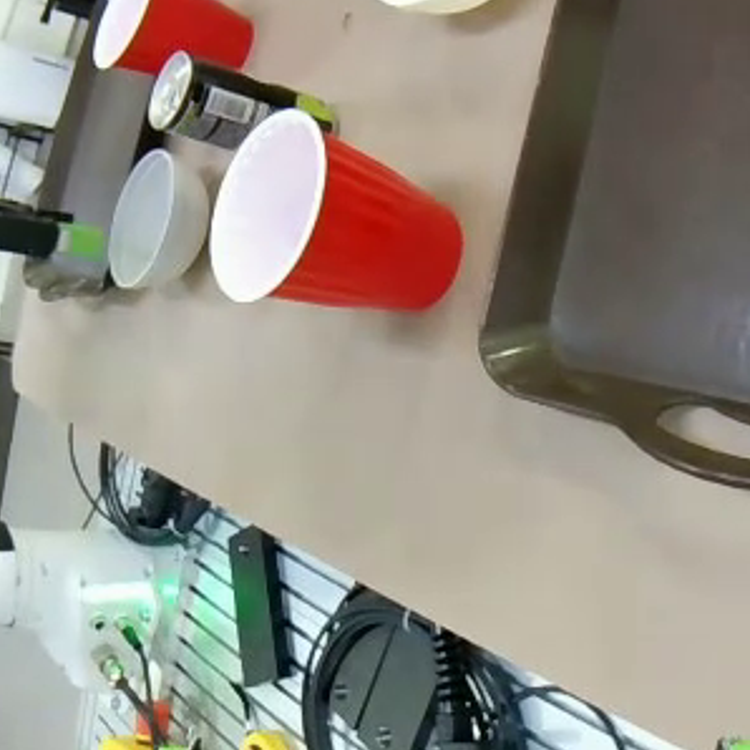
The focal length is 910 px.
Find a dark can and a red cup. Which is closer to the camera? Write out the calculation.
Dark can: pixel (210, 104), depth ~ 50.9 cm
Red cup: pixel (320, 225), depth ~ 40.0 cm
Depths: 40.0 < 50.9
Closer to the camera: red cup
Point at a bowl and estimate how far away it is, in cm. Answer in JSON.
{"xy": [164, 207], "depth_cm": 67.8}
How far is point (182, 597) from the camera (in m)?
0.97
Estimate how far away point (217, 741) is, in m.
0.90
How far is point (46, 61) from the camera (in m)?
3.39
